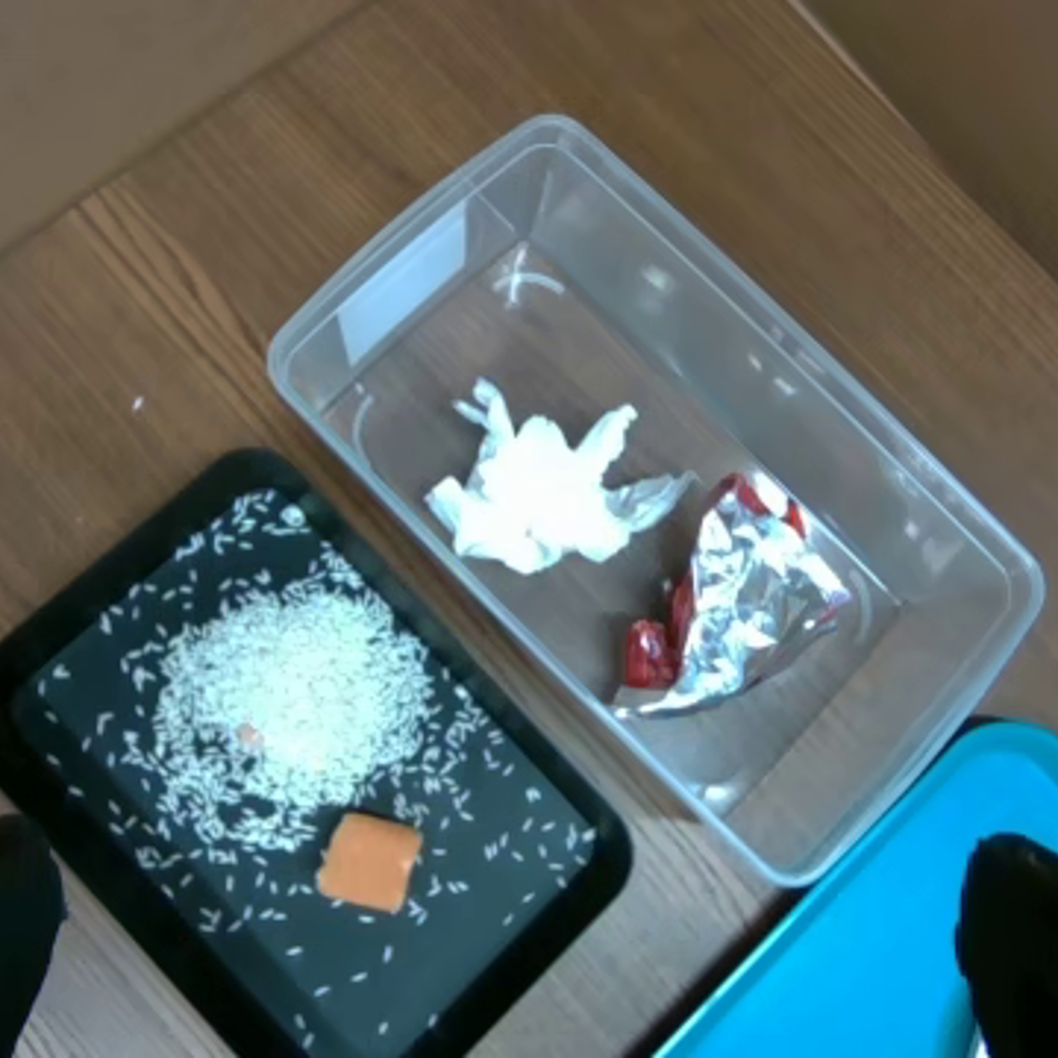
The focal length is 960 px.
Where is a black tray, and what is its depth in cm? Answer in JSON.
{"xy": [427, 971], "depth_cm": 44.7}
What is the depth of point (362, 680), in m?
0.468
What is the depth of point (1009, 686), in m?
0.508
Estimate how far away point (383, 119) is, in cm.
53.3
